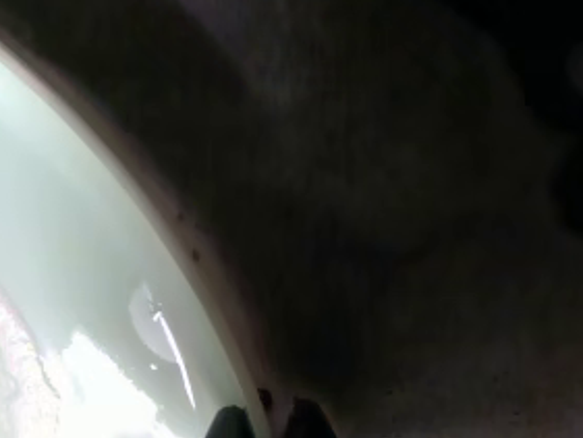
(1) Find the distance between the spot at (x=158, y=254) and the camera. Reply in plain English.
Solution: About 95 millimeters.
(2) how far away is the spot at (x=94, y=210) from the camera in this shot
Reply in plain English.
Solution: I'd say 95 millimeters.
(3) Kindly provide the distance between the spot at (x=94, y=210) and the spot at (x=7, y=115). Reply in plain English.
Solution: Close to 19 millimeters.
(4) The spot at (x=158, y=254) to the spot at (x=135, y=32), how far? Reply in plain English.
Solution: Around 31 millimeters.
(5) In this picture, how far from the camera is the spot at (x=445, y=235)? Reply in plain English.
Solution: That's 94 millimeters.
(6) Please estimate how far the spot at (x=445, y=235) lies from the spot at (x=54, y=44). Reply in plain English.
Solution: It comes to 60 millimeters.
